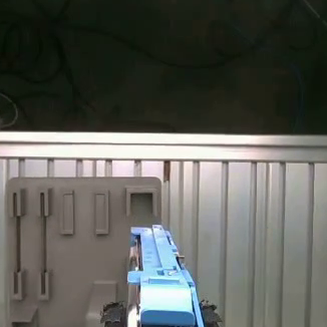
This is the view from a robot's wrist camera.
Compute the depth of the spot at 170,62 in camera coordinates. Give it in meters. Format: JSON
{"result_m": 1.381}
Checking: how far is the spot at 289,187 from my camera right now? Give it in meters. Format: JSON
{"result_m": 0.562}
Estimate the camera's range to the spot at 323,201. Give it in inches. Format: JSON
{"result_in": 22.3}
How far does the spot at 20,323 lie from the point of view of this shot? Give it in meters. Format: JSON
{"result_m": 0.500}
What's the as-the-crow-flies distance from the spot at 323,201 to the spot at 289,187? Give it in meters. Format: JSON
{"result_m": 0.052}
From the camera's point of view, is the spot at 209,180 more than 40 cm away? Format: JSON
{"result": true}
